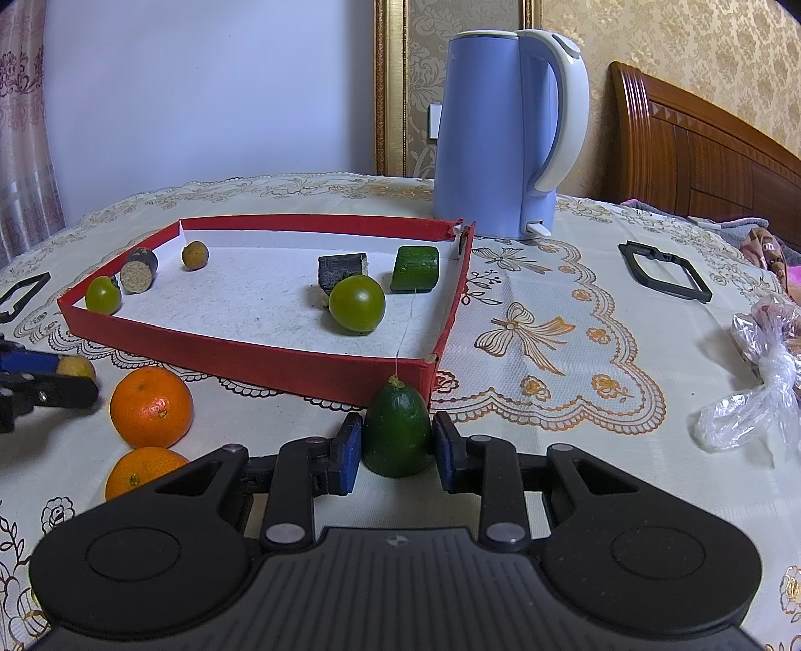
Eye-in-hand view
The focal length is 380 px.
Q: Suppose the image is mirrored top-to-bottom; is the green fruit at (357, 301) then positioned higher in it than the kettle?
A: yes
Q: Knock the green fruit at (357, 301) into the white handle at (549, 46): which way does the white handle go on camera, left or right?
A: right
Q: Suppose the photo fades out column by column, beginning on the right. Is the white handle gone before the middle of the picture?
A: yes
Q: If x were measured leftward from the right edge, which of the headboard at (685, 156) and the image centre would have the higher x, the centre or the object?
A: the centre
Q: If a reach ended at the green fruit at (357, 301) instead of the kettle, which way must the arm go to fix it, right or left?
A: right
